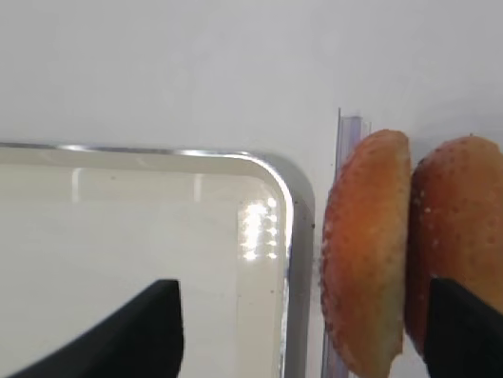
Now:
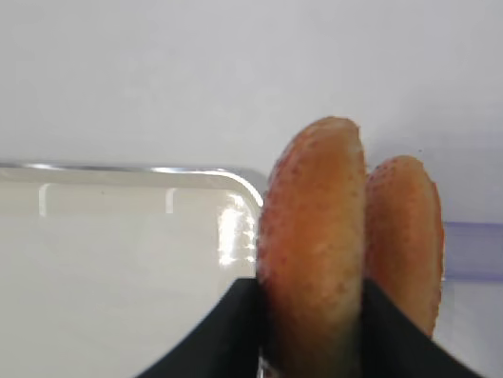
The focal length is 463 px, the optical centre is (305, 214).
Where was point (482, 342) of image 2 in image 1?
out of view
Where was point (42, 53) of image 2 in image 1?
[51, 24]
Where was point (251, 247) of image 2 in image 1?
[273, 243]
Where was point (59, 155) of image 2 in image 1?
[68, 136]
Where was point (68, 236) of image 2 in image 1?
[77, 225]
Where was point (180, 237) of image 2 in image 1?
[196, 228]
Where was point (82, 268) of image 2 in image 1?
[91, 260]
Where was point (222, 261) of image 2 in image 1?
[245, 257]
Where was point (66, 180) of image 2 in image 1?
[74, 163]
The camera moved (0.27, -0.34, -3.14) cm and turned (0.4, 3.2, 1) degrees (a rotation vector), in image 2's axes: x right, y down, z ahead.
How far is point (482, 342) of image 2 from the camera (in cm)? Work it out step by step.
Same point in image 1: out of view, so can't triangulate
Depth by eye ≈ 26.9 cm
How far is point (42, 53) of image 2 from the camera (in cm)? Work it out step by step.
Same point in image 1: (51, 24)
Lens distortion: small
Without the rotation = (51, 24) rotated by (-0.4, -3.2, -1) degrees = (14, 26)
Disparity in x = 14 − 42 = -28 px
Pixels from centre = 14 − 305 = -291 px
Depth = (focal length × move right − pixels from centre × move ahead) ÷ disparity = (463 × 0.27 − (-291) × (-3.14)) ÷ (-28) = (125.01 − 913.74) ÷ (-28) = -788.73 ÷ (-28) = 28.2 cm
